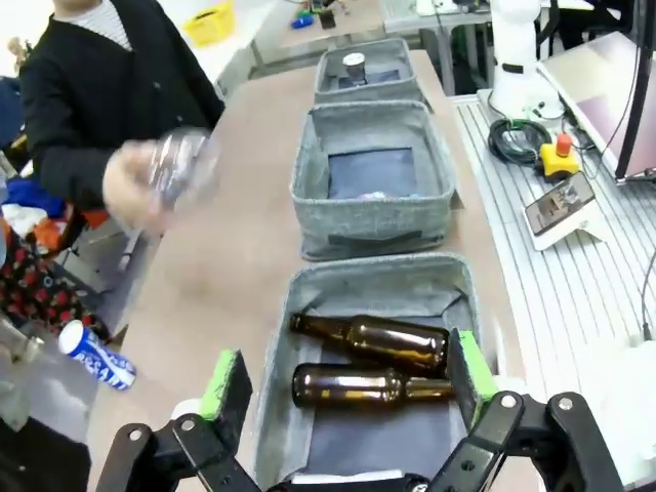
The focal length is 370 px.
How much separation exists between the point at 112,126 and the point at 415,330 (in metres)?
0.746

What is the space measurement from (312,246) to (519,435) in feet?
1.534

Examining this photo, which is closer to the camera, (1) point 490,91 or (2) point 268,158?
(2) point 268,158

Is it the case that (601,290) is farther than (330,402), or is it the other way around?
(601,290)

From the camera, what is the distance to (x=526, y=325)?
548mm

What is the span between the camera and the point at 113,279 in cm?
194.7

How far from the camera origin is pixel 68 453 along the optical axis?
0.649 m

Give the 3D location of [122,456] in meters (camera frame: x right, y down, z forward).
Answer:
(-0.053, 0.052, 0.074)

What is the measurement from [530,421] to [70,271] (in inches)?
83.60

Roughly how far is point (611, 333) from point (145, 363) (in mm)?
757

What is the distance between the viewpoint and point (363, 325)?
1.367 ft

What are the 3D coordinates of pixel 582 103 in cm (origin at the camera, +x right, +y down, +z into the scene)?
(66.3, -39.3, 76.3)

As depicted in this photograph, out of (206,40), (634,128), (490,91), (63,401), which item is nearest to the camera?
(634,128)

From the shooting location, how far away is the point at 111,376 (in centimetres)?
46.2

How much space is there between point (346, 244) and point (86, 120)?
626 millimetres

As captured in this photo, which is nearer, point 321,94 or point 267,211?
point 267,211

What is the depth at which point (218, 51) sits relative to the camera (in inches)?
65.81

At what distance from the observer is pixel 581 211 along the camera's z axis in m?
0.558

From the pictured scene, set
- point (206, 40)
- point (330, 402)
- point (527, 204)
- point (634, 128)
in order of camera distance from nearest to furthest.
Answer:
point (330, 402) < point (634, 128) < point (527, 204) < point (206, 40)

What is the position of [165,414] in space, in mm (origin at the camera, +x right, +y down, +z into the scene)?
(-230, 226, 448)

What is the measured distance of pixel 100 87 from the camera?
24.87 inches

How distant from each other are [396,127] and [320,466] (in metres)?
0.583

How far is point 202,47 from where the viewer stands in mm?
1864
